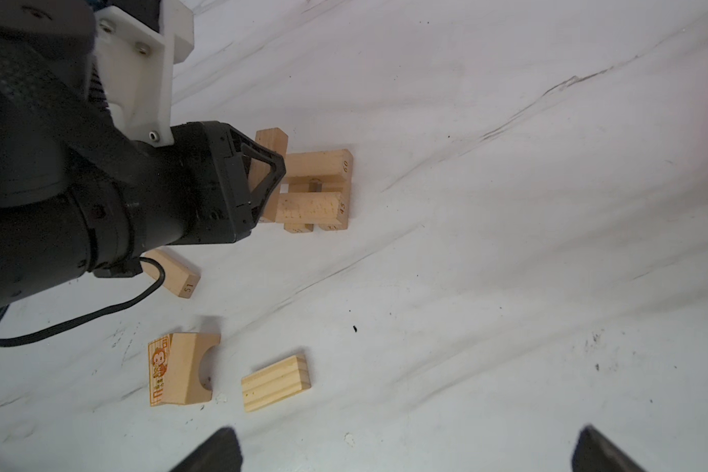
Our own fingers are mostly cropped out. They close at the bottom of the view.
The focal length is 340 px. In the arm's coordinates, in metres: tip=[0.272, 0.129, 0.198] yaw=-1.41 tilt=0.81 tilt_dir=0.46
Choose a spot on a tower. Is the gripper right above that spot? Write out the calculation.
Tower: pixel (318, 190)
Where the gripper would land: (473, 393)
Error right in the image ≈ -0.142 m
Error up in the image ≈ 0.179 m
Image right, in the arm's axes = (cos(yaw), sin(yaw)) = (cos(-1.41), sin(-1.41)) = (0.160, -0.987)
Image up, in the arm's axes = (-sin(yaw), cos(yaw)) = (0.987, 0.160)
Move = error right × image right + error up × image up = -0.142 × (0.160, -0.987) + 0.179 × (0.987, 0.160) = (0.154, 0.169) m
Goal = tip + move = (0.272, 0.129) + (0.154, 0.169) = (0.426, 0.298) m
Length of the move = √(0.154² + 0.169²) = 0.229 m
Lined up (within 0.02 m)? 0.229 ≥ 0.02, so no
